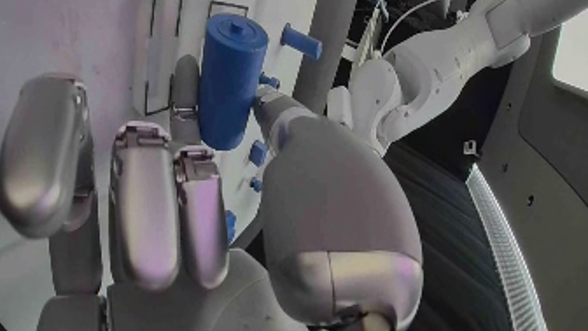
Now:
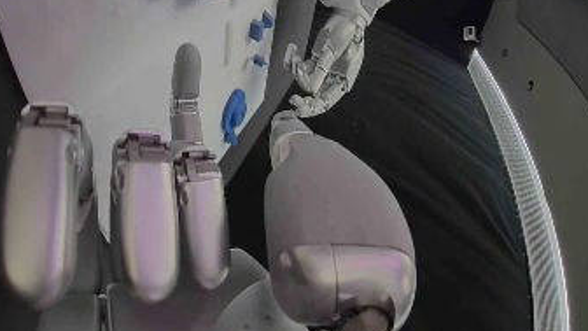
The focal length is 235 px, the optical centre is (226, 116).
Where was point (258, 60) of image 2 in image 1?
[254, 183]
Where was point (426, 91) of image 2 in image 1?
[424, 208]
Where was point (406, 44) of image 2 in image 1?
[407, 158]
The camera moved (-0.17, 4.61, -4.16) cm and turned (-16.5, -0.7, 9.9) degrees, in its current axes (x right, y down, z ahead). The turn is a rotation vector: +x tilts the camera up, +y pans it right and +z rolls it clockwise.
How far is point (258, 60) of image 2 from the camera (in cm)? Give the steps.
In image 1: (254, 183)
Lens distortion: too large to triangulate
Depth: about 37.7 cm
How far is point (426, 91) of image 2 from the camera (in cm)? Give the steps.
In image 1: (424, 208)
Lens distortion: too large to triangulate
Depth: about 155.1 cm
